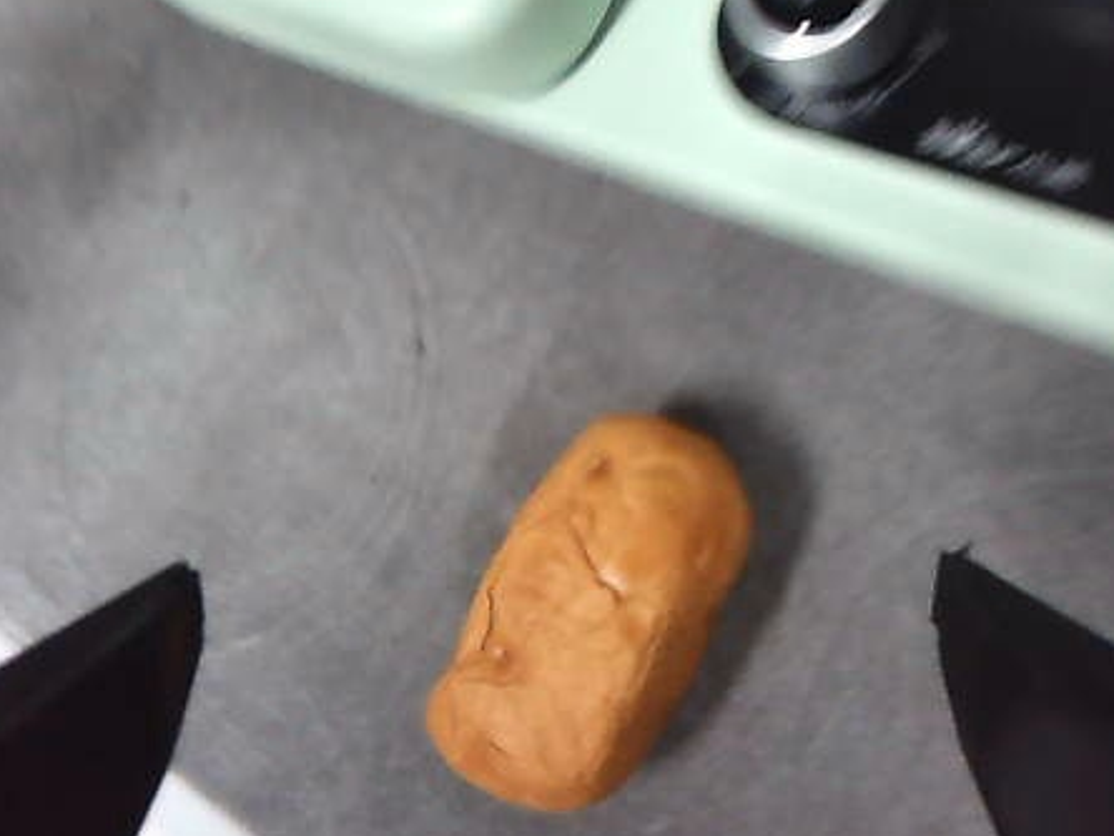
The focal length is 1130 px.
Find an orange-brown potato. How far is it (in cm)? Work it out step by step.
Position in the image: (615, 566)
Endpoints: (511, 800), (677, 426)
Size in pixels = √((677 - 511)² + (800 - 426)²) = 409 px
Real size ≈ 9.1 cm
Depth = focal length · real size / size in pixels = 1130 · 9.1 / 409 = 25.1 cm
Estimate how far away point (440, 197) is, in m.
0.341
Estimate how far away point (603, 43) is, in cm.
26.2
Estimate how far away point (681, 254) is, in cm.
30.5
